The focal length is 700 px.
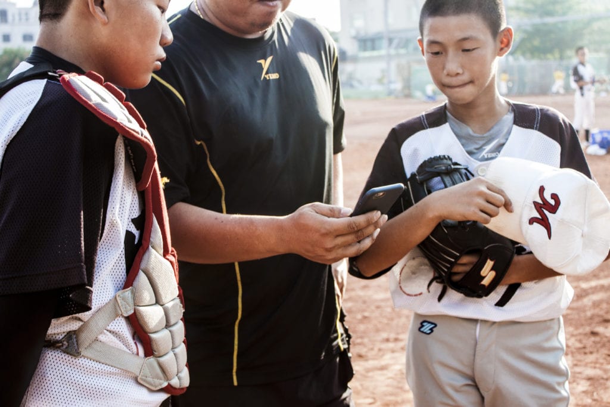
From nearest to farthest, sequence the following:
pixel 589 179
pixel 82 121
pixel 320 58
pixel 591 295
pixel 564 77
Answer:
pixel 82 121, pixel 589 179, pixel 320 58, pixel 591 295, pixel 564 77

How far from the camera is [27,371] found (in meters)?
1.59

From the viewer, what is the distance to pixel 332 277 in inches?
121

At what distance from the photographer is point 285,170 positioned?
273cm

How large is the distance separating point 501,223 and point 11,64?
2871 cm

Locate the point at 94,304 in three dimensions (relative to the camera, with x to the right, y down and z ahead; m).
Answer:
(-0.52, 0.25, 1.72)

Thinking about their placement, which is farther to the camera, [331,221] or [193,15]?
[193,15]

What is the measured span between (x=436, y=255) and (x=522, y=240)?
36 centimetres

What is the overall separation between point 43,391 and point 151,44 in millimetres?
932

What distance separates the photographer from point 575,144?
2998mm

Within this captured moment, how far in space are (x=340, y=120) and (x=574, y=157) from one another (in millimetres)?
1069

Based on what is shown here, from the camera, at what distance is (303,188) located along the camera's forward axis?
9.23 feet

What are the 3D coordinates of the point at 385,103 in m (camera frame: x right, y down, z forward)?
(4.67, -5.80, 40.62)

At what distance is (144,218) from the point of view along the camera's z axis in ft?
6.29

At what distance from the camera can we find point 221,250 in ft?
8.10

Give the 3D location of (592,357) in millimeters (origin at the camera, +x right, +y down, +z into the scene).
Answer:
(2217, 1190, 5375)

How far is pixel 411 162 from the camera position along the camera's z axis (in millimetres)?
3062

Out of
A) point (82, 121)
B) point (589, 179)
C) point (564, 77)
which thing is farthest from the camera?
point (564, 77)

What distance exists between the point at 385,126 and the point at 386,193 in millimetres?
23933

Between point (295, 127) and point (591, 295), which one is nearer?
point (295, 127)

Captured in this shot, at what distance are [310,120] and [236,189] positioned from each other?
446 mm

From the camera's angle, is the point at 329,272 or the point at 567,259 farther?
the point at 329,272

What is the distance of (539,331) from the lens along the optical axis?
2.89m
